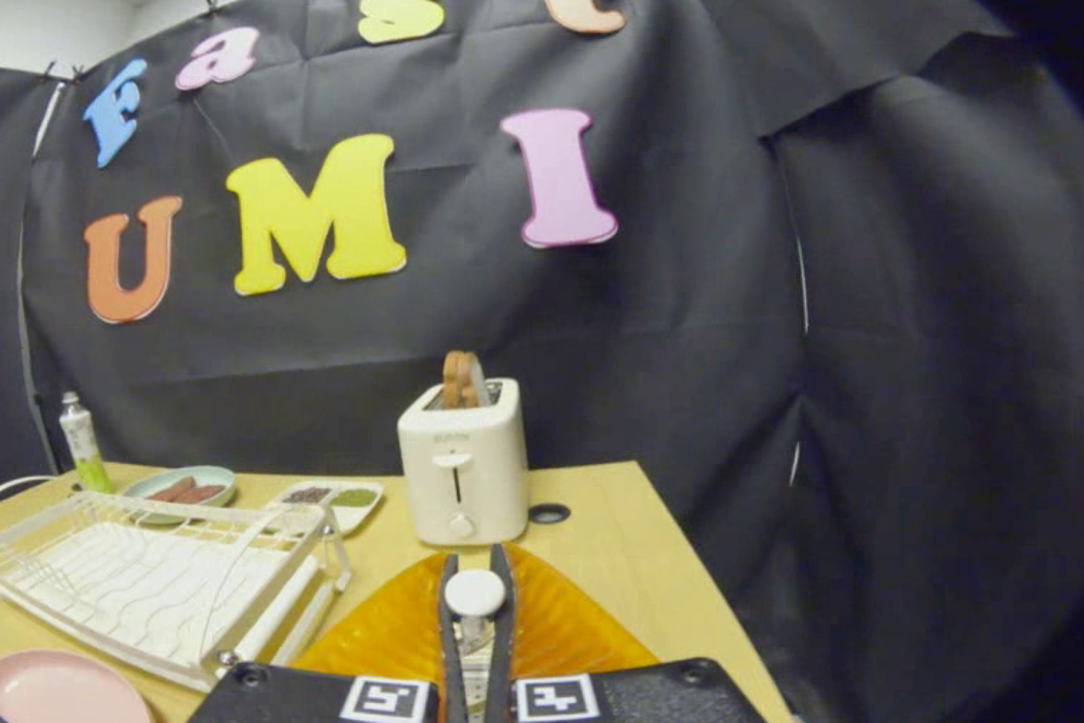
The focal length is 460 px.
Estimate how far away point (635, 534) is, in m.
0.45
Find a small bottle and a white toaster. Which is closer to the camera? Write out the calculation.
Small bottle: pixel (85, 437), depth ≈ 56.5 cm
White toaster: pixel (460, 441), depth ≈ 44.3 cm
Compare the depths: 44.3 < 56.5
Closer: white toaster
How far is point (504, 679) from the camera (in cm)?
6.7
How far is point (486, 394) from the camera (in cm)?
54.7
